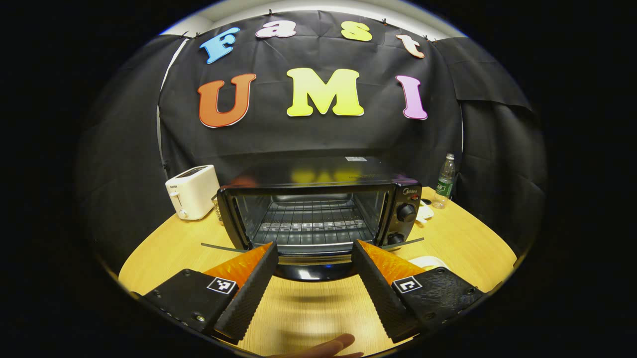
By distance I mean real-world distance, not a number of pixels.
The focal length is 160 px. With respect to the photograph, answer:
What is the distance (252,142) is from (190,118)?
39.1 centimetres

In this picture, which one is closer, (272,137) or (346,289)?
(346,289)

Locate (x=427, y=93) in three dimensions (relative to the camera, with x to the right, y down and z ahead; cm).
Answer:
(59.9, -54.4, 56.3)

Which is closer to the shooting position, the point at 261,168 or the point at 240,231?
the point at 240,231

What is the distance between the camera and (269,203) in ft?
1.384

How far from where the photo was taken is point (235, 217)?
0.226 m

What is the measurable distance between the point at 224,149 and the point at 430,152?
1.007m

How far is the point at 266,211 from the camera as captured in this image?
390 millimetres

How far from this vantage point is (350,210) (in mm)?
398

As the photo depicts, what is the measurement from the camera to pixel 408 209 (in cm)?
21.4

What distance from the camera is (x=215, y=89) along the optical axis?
50.0cm

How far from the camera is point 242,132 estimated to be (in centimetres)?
58.6

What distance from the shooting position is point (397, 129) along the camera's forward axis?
63.1 cm

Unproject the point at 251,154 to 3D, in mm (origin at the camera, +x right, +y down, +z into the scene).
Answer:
(-276, -132, 620)

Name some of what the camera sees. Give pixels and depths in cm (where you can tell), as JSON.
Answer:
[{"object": "black electric oven", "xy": [318, 199]}, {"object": "white toaster", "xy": [193, 192], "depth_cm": 37.2}, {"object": "wire rack", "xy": [311, 223]}, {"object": "water bottle", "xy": [445, 181]}]

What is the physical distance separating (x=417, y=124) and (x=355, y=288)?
2.626 ft

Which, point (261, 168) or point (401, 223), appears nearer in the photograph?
point (401, 223)

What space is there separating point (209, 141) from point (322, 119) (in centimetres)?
51.3
